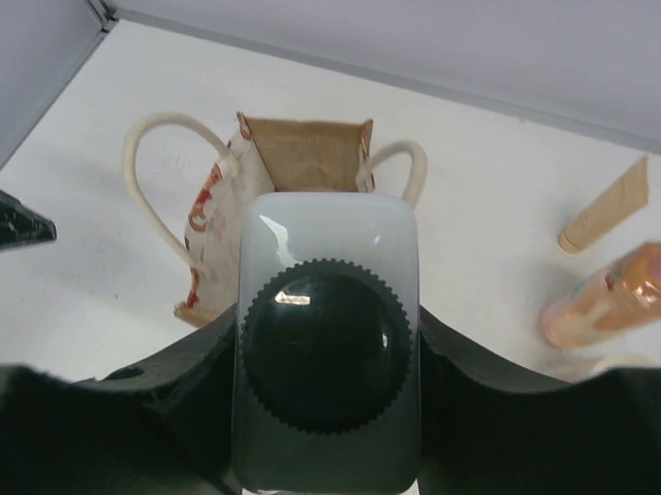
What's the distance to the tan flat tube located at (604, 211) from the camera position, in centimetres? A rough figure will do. Maybe 39 centimetres.
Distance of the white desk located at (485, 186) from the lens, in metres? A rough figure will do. Its depth is about 0.51 metres.
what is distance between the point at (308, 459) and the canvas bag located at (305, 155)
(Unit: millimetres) approx 393 millimetres
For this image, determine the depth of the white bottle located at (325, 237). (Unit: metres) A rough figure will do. Its depth is about 0.10 metres.
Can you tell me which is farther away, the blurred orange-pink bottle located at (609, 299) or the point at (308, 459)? The blurred orange-pink bottle located at (609, 299) is the farther one.
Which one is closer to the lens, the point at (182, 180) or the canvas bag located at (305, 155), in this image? That's the canvas bag located at (305, 155).
